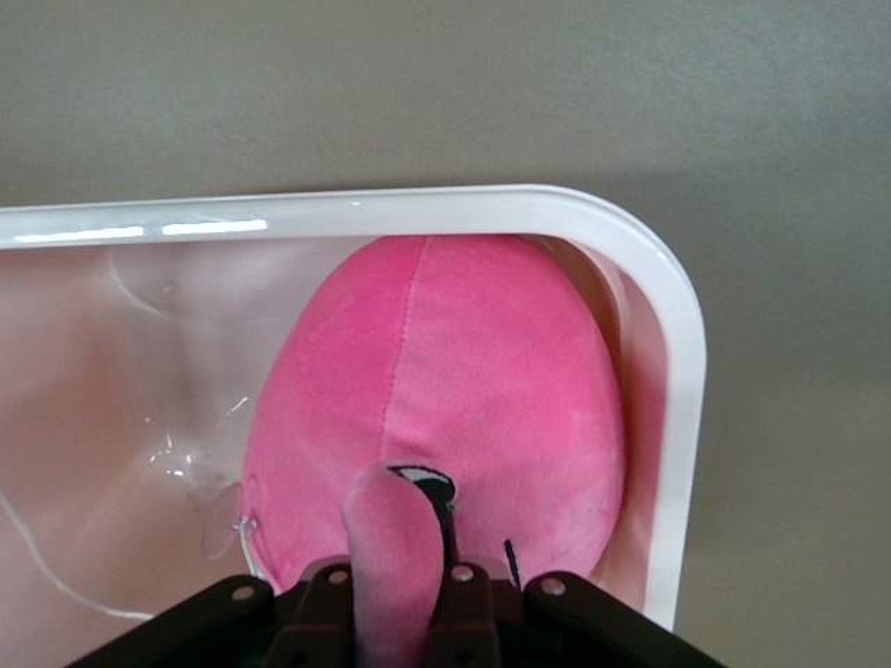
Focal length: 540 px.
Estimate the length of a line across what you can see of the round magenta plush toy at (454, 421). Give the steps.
Actual size ≈ 13.2 cm
Opposite edges: (257, 524), (603, 344)
Size in pixels = √((603 − 257)² + (524 − 344)²) = 390 px
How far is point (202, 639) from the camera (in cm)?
9.7
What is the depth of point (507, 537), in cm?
15.4
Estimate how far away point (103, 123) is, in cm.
29.9
